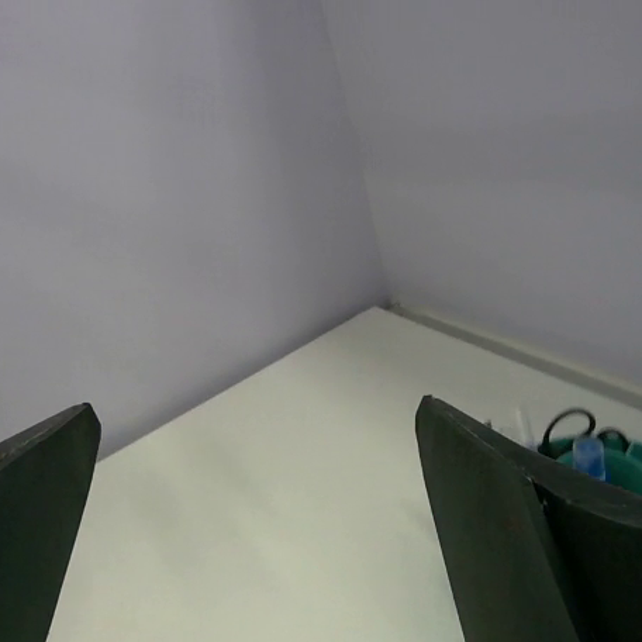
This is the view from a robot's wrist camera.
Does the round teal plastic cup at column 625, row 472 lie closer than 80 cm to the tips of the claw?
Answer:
yes
